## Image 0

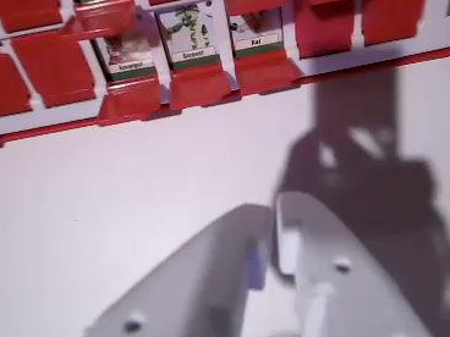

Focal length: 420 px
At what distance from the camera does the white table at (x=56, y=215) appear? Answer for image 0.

about 0.223 meters

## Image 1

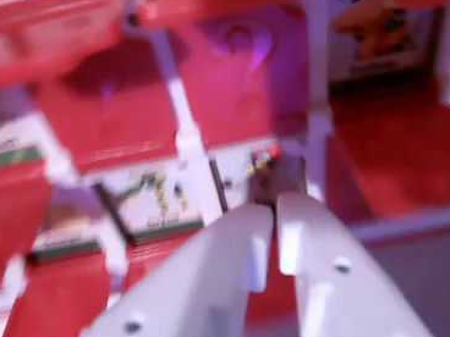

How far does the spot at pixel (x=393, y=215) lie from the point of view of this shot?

about 0.079 meters

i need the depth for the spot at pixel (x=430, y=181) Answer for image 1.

about 0.082 meters

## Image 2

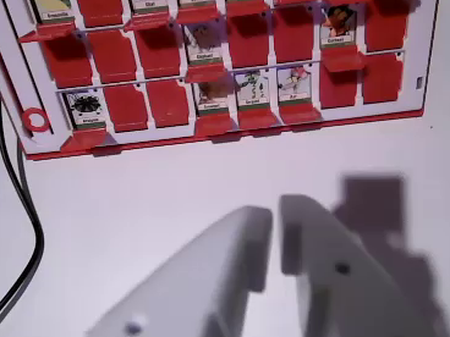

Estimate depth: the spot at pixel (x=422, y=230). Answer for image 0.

about 0.213 meters

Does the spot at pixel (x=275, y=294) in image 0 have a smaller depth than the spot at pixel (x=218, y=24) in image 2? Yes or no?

yes

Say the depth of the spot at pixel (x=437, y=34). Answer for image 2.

about 0.346 meters

